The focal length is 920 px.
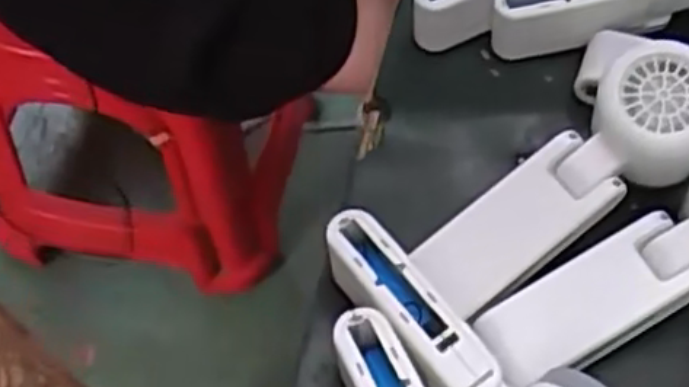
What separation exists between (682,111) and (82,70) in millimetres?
585

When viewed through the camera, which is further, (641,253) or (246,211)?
(246,211)

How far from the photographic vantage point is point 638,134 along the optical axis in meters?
0.397

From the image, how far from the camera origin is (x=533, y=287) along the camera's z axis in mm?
406

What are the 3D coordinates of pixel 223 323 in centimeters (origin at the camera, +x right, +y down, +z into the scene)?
(-15.7, 16.9, 125.4)

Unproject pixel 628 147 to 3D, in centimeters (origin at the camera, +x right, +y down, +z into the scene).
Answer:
(12.8, -2.0, 40.3)

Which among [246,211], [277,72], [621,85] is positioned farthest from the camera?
[246,211]

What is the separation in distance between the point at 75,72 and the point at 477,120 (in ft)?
1.595

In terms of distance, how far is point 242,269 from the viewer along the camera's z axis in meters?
1.186

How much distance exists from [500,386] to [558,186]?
9.7cm

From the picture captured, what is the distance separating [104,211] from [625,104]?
775 mm

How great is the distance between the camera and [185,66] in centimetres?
75.8

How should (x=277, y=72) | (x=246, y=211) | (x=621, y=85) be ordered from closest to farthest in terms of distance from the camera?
(x=621, y=85), (x=277, y=72), (x=246, y=211)

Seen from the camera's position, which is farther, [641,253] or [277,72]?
[277,72]

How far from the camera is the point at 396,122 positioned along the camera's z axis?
0.467m

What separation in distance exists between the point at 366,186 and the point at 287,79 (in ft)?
1.128

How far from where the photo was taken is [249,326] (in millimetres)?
1245

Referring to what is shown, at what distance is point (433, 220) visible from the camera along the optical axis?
419 millimetres

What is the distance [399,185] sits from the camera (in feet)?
1.443

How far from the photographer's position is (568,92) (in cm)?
47.9

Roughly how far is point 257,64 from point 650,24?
13.75 inches

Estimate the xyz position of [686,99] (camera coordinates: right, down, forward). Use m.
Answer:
(0.151, -0.041, 0.392)

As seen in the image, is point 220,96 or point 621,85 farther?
point 220,96
